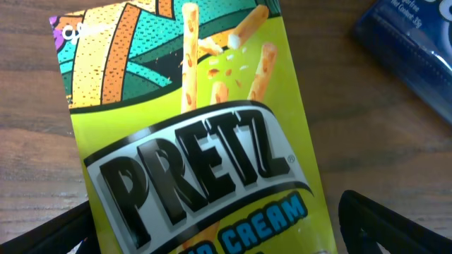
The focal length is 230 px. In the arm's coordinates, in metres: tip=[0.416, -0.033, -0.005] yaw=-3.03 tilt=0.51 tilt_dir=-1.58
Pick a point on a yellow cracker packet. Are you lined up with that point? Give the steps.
Yellow cracker packet: pixel (192, 130)
Spot straight below the gripper: (223, 209)
Gap right in the picture: about -0.012 m
Gap up in the picture: about 0.030 m
Picture right, in the arm's axes = (cos(yaw), sin(yaw)) = (cos(-3.03), sin(-3.03)) = (-0.994, -0.111)
Picture up, in the arm's axes = (-sin(yaw), cos(yaw)) = (0.111, -0.994)
Move = gap right * picture right + gap up * picture up = -0.012 * (-0.994, -0.111) + 0.030 * (0.111, -0.994) = (0.015, -0.028) m
New position = tip + move = (0.416, -0.033) + (0.015, -0.028) = (0.431, -0.061) m
Distance to move = sqrt(0.015^2 + (-0.028)^2) = 0.032 m
Lined up (within 0.02 m)? 0.032 >= 0.02, so no
